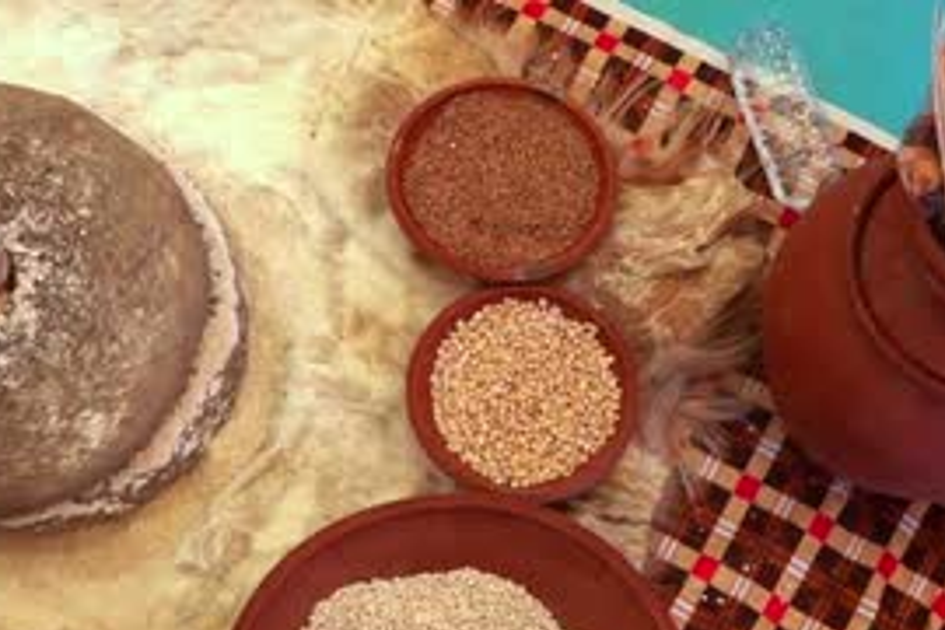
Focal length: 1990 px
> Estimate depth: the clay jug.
About 1.4 m
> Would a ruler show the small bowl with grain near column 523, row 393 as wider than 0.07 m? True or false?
True
